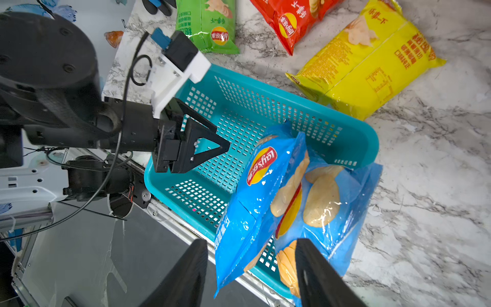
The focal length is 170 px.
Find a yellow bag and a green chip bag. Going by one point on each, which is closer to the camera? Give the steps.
Yellow bag: pixel (381, 53), depth ~ 27.7 cm
Green chip bag: pixel (205, 21), depth ~ 38.3 cm
Comparison: 27.7 < 38.3
Answer: yellow bag
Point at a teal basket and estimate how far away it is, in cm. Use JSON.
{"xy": [243, 105], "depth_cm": 38.2}
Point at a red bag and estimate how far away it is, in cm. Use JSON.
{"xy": [292, 16], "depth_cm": 33.2}
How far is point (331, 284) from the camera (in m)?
0.063
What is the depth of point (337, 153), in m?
0.315
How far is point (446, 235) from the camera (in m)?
0.284
